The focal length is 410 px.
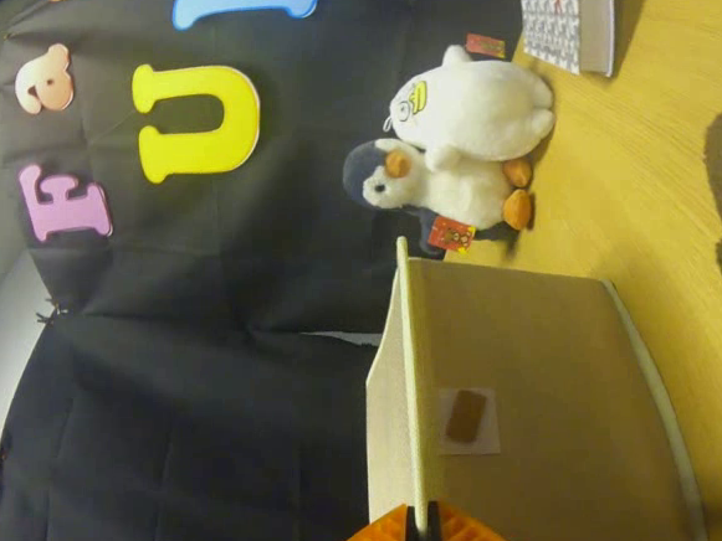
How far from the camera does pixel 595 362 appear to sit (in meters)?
0.212

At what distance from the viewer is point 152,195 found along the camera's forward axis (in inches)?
35.14

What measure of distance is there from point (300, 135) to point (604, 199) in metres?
0.625

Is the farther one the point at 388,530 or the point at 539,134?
the point at 539,134

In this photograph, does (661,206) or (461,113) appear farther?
(461,113)

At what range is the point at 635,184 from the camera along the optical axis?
26.6 centimetres

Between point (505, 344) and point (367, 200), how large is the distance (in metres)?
0.313

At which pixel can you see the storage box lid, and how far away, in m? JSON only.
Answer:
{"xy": [542, 428], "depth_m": 0.173}

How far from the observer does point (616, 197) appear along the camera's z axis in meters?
0.290

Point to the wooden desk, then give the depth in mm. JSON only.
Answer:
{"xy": [660, 192], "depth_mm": 237}

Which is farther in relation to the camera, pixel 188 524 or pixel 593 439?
pixel 188 524

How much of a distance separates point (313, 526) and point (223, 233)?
808mm

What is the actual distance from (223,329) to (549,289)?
1018mm

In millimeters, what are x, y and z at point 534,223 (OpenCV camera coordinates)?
(197, -68, 441)

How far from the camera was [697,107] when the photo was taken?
185 millimetres

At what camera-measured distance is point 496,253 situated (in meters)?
0.561

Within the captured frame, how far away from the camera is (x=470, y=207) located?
1.475 feet

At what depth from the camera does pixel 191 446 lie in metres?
0.844

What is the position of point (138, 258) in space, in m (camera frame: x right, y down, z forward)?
(-0.620, -0.067, 1.022)
